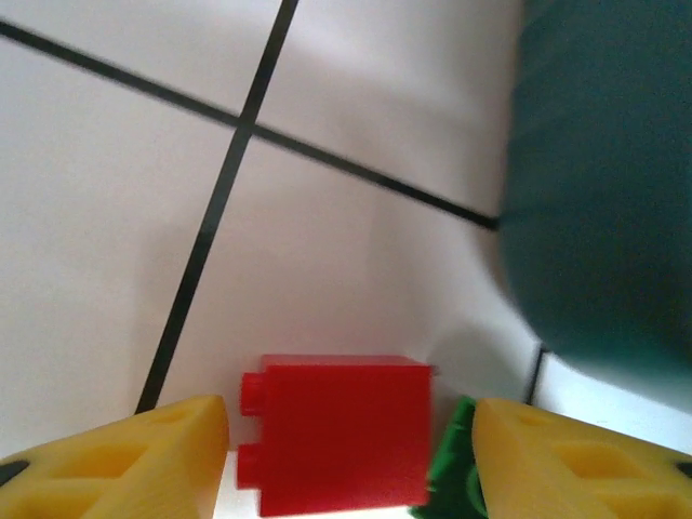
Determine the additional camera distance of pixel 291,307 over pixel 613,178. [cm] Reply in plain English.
2.9 centimeters, approximately.
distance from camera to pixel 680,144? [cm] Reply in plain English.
Depth: 6.4 centimeters.
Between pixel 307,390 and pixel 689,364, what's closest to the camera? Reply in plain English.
Going with pixel 689,364.
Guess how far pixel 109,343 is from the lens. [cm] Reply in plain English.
That's 9.6 centimeters.
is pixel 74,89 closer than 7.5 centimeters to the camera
No.
